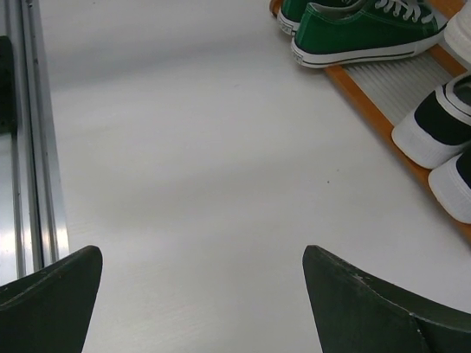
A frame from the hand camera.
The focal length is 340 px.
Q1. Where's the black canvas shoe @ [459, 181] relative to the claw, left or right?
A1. Right

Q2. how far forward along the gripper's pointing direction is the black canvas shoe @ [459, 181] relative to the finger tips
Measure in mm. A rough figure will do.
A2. 174 mm

